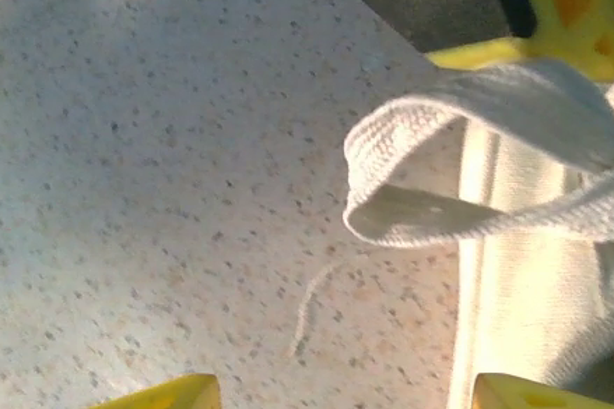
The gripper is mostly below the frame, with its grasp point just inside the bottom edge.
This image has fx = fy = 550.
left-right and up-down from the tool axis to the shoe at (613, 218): right by 5.2 cm, up by 2.2 cm
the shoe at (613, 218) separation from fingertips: 6.2 cm
